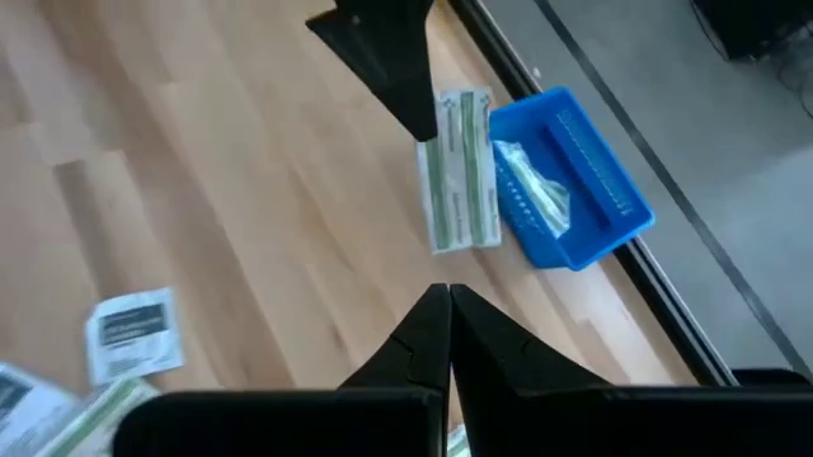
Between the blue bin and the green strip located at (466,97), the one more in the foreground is the green strip.
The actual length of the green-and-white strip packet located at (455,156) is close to 79 mm.
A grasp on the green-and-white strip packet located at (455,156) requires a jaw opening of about 37 mm.
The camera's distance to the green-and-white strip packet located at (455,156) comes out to 206 mm.
